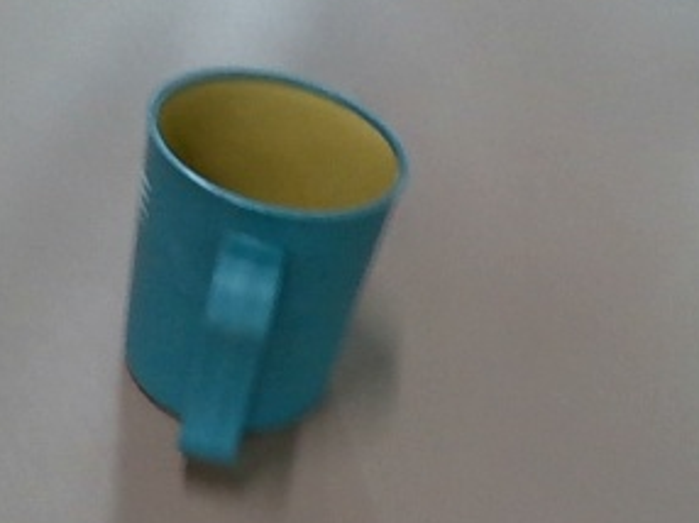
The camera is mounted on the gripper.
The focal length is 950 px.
Query: For grasp planning: is the width of the handle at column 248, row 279 more than 38 mm? (yes/no)
Result: no
Query: Relative to the cup, is the handle up or down in the image?
Result: down
